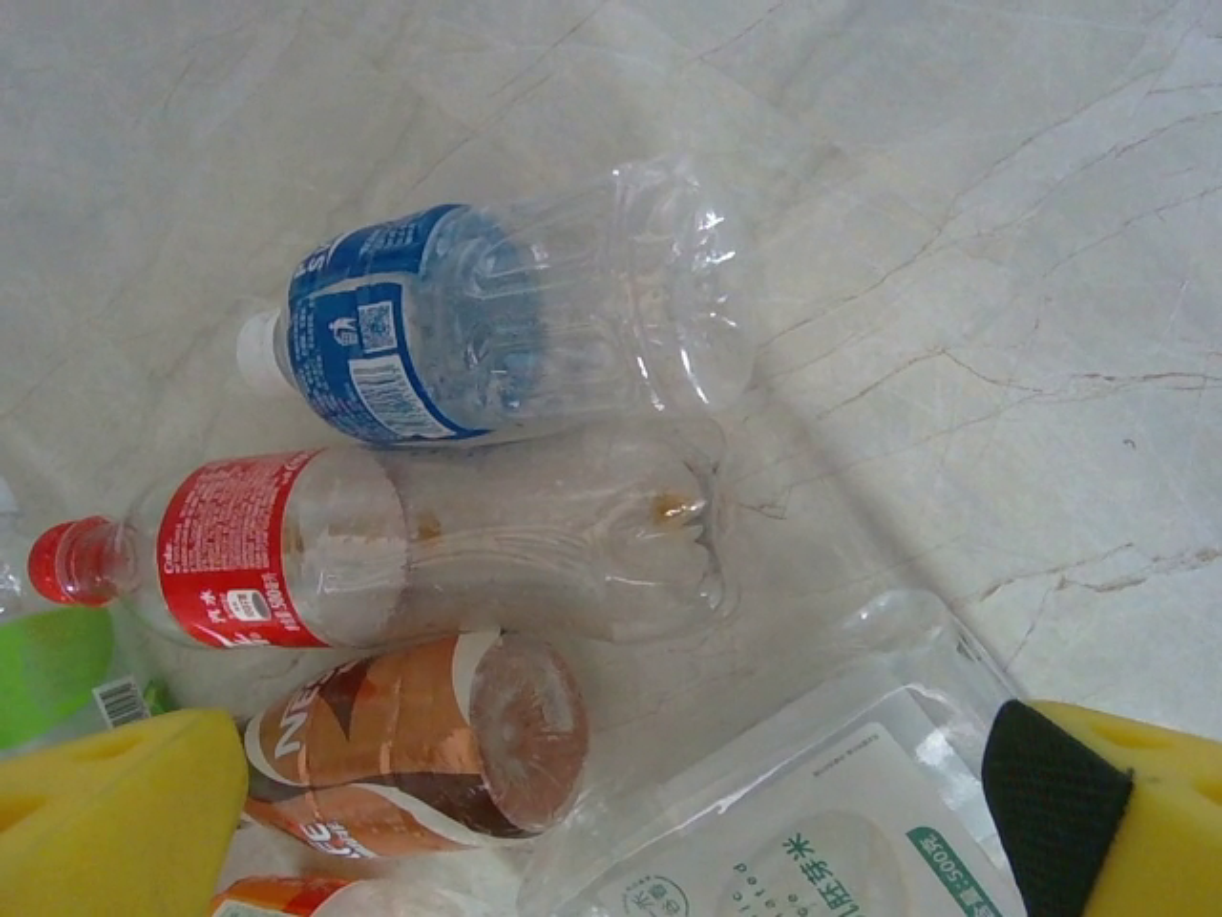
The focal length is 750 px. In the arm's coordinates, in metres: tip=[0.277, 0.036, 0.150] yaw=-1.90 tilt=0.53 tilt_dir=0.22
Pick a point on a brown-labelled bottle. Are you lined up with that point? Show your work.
Brown-labelled bottle: at (421, 736)
Going straight down, the gripper lands at: (727, 596)
Error right in the picture ≈ -0.078 m
Error up in the picture ≈ -0.037 m
Picture right, in the arm's axes = (cos(yaw), sin(yaw)) = (cos(-1.90), sin(-1.90)) = (-0.323, -0.946)
Picture up, in the arm's axes = (-sin(yaw), cos(yaw)) = (0.946, -0.323)
Move = error right × picture right + error up × picture up = -0.078 × (-0.323, -0.946) + (-0.037) × (0.946, -0.323) = (-0.010, 0.086) m
New position = tip + move = (0.277, 0.036) + (-0.010, 0.086) = (0.267, 0.122) m
Length of the move = √((-0.010)² + 0.086²) = 0.087 m
Lined up (within 0.02 m)? 0.087 ≥ 0.02, so no
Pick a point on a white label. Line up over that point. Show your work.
White label: at (823, 812)
Going straight down, the gripper lands at: (727, 596)
Error right in the picture ≈ 0.022 m
Error up in the picture ≈ -0.047 m
Picture right, in the arm's axes = (cos(yaw), sin(yaw)) = (cos(-1.90), sin(-1.90)) = (-0.323, -0.946)
Picture up, in the arm's axes = (-sin(yaw), cos(yaw)) = (0.946, -0.323)
Move = error right × picture right + error up × picture up = 0.022 × (-0.323, -0.946) + (-0.047) × (0.946, -0.323) = (-0.052, -0.006) m
New position = tip + move = (0.277, 0.036) + (-0.052, -0.006) = (0.225, 0.030) m
Length of the move = √((-0.052)² + (-0.006)²) = 0.052 m
Lined up before the move (within 0.02 m)? 0.052 ≥ 0.02, so no
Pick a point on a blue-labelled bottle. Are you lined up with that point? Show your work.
Blue-labelled bottle: at (495, 316)
Going straight down, the gripper lands at: (727, 596)
Error right in the picture ≈ -0.051 m
Error up in the picture ≈ 0.068 m
Picture right, in the arm's axes = (cos(yaw), sin(yaw)) = (cos(-1.90), sin(-1.90)) = (-0.323, -0.946)
Picture up, in the arm's axes = (-sin(yaw), cos(yaw)) = (0.946, -0.323)
Move = error right × picture right + error up × picture up = -0.051 × (-0.323, -0.946) + 0.068 × (0.946, -0.323) = (0.081, 0.026) m
New position = tip + move = (0.277, 0.036) + (0.081, 0.026) = (0.358, 0.062) m
Length of the move = √(0.081² + 0.026²) = 0.085 m
Lined up (within 0.02 m)? 0.085 ≥ 0.02, so no
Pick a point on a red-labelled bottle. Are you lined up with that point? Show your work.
Red-labelled bottle: at (384, 545)
Going straight down, the gripper lands at: (727, 596)
Error right in the picture ≈ -0.096 m
Error up in the picture ≈ 0.011 m
Picture right, in the arm's axes = (cos(yaw), sin(yaw)) = (cos(-1.90), sin(-1.90)) = (-0.323, -0.946)
Picture up, in the arm's axes = (-sin(yaw), cos(yaw)) = (0.946, -0.323)
Move = error right × picture right + error up × picture up = -0.096 × (-0.323, -0.946) + 0.011 × (0.946, -0.323) = (0.041, 0.087) m
New position = tip + move = (0.277, 0.036) + (0.041, 0.087) = (0.318, 0.123) m
Length of the move = √(0.041² + 0.087²) = 0.096 m
Lined up (within 0.02 m)? 0.096 ≥ 0.02, so no
